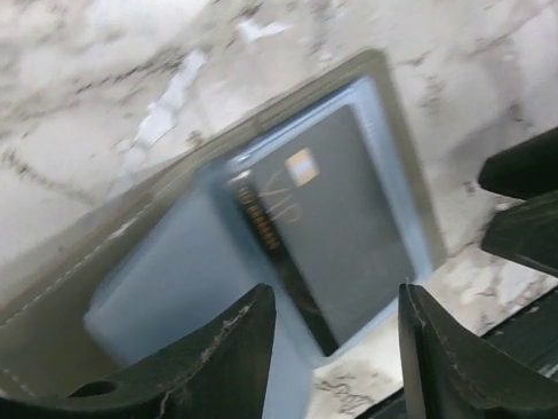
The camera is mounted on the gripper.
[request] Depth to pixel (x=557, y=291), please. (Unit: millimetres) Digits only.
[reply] 303
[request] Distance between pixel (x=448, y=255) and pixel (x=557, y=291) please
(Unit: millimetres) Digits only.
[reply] 126
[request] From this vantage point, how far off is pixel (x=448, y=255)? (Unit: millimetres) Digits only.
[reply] 234
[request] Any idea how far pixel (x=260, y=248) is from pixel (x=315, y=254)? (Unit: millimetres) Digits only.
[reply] 22
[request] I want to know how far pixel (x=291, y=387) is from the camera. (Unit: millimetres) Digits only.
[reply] 186
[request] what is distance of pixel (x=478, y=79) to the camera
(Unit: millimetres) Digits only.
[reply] 218
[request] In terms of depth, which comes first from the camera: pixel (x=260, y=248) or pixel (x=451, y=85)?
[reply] pixel (x=260, y=248)
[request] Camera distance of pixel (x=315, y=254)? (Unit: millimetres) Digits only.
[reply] 180
